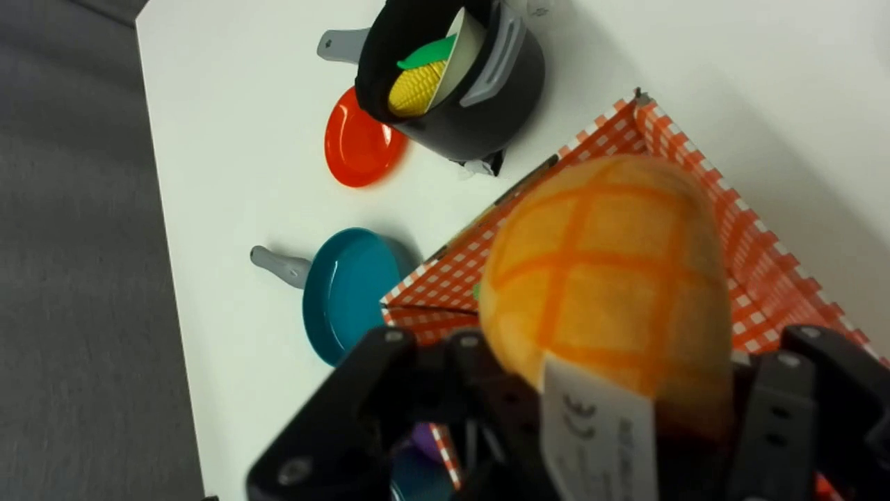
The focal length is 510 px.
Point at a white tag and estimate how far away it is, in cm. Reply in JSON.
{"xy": [594, 472], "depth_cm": 7.7}
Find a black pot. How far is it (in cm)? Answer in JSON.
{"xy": [471, 124], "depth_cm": 32.9}
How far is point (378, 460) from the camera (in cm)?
9.7
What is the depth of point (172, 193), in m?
0.69
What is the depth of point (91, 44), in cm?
139.9
